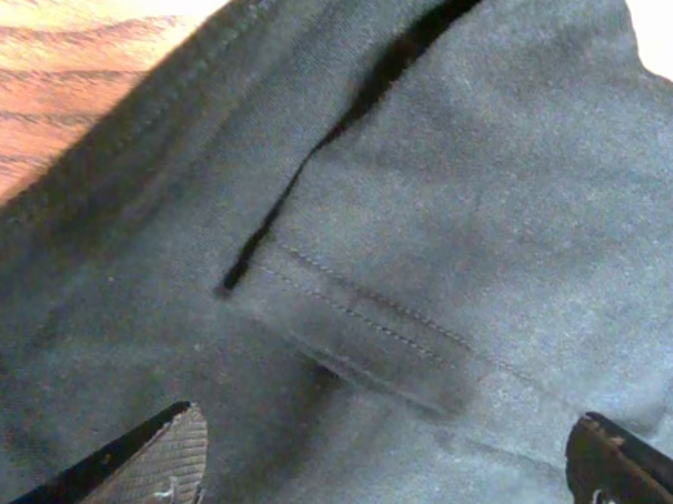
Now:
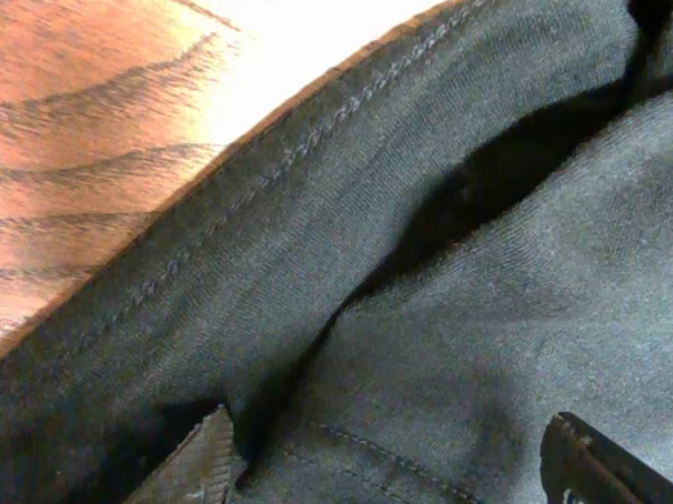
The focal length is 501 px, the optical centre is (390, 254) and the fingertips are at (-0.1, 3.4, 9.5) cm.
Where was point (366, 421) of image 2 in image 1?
[333, 254]
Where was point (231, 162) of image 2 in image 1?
[210, 22]
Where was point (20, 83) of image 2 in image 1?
out of view
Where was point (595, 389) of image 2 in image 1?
[529, 233]
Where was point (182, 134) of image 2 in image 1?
[169, 5]
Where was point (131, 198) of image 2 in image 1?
[130, 59]
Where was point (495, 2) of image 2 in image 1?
out of view
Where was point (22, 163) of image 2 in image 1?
[42, 25]
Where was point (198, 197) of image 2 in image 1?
[183, 50]
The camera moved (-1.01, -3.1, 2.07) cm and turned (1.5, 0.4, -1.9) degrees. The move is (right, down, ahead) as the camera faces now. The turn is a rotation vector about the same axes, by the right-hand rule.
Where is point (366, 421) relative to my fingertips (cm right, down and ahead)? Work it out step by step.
In image 1: (333, 254)
Lens distortion: small
Without the rotation = (333, 254) rotated by (-1.5, -0.4, 1.9) degrees = (329, 265)
Shift in y = 265 - 421 = -156 px
Pixels from centre = 265 - 254 = 11 px
Depth = (focal length * move down - pixels from centre * move ahead) / shift = (501 * (-3.1) - 11 * 2.07) / (-156) = (-1553.1 - 22.77) / (-156) = -1575.87 / (-156) = 10.1 cm
Right of the camera = (x - centre x) * depth / focal length = (366 - 390) * 10.1 / 501 = -0.5 cm
Down from the camera = (y - centre y) * depth / focal length = (421 - 254) * 10.1 / 501 = 3.4 cm
Offset = (right, down, depth) - fingertips = (-0.5, 3.4, 10.1) - (-0.1, 3.4, 9.5) = (-0.4, 0.0, 0.6) cm
Between the fingers? maybe
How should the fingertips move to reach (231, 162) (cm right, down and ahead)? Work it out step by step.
In image 1: (210, 22)
Lens distortion: small
Without the rotation = (210, 22) rotated by (-1.5, -0.4, 1.9) degrees = (216, 31)
Shift in y = 31 - 162 = -131 px
Pixels from centre = 31 - 254 = -223 px
Depth = (focal length * move down - pixels from centre * move ahead) / shift = (501 * (-3.1) - (-223) * 2.07) / (-131) = (-1553.1 - (-461.61)) / (-131) = -1091.49 / (-131) = 8.3 cm
Right of the camera = (x - centre x) * depth / focal length = (231 - 390) * 8.3 / 501 = -2.6 cm
Down from the camera = (y - centre y) * depth / focal length = (162 - 254) * 8.3 / 501 = -1.5 cm
Offset = (right, down, depth) - fingertips = (-2.6, -1.5, 8.3) - (-0.1, 3.4, 9.5) = (-2.5, -4.9, -1.2) cm
Between the fingers? no
